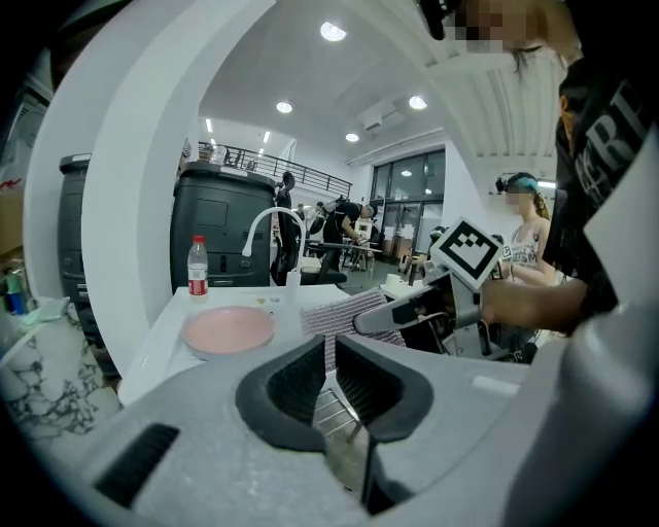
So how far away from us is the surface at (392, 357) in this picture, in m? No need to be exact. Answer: 0.07 m
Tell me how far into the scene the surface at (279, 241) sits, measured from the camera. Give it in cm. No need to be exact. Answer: 120 cm
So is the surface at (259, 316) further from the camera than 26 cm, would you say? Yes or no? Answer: Yes
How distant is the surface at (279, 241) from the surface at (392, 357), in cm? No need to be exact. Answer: 123 cm
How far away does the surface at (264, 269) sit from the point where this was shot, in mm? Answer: 897 mm
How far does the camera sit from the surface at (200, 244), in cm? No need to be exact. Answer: 42 cm
